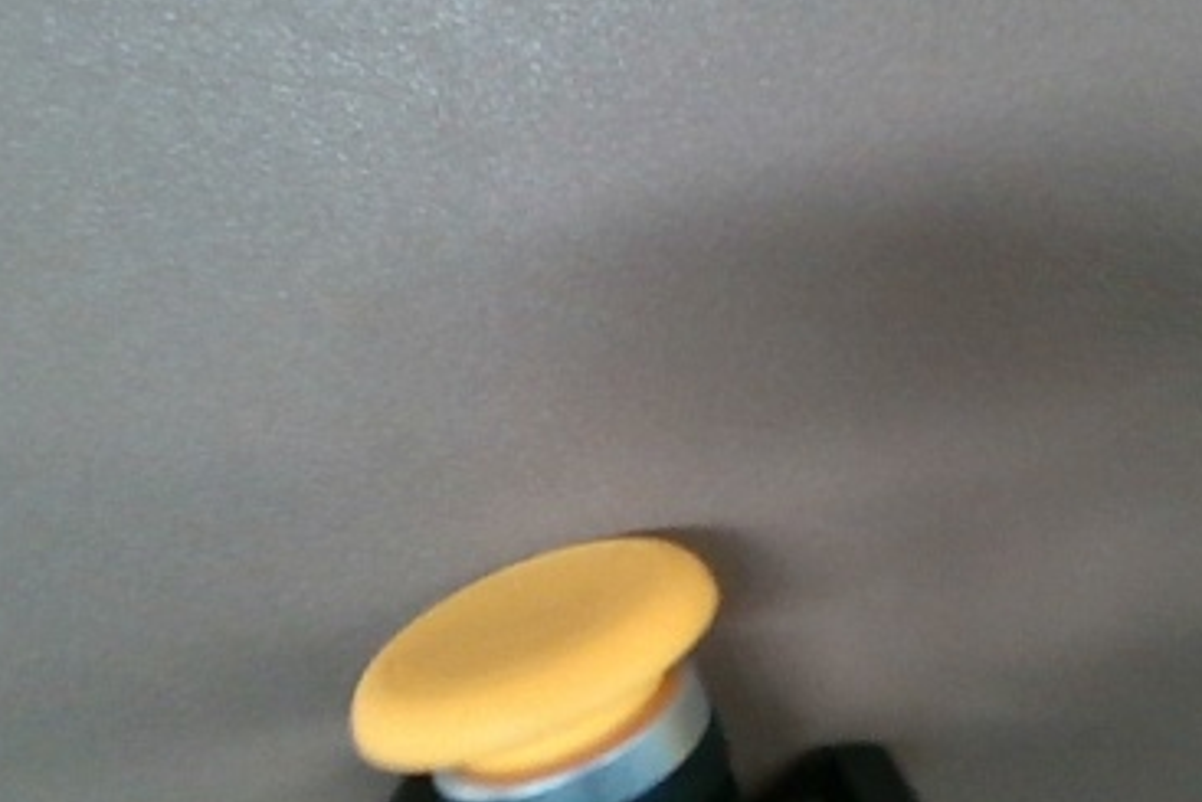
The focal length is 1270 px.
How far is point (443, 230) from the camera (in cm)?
14.3
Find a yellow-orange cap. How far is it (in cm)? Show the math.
Position in the image: (535, 666)
Edge pixels: (361, 754), (713, 578)
Apparent size = sqrt((713 - 361)**2 + (754 - 578)**2) = 394 px
Real size ~ 4.0 cm
Distance from the camera = focal length * real size / apparent size = 1270 * 4.0 / 394 = 12.9 cm
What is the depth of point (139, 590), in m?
0.154
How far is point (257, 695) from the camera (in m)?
0.155
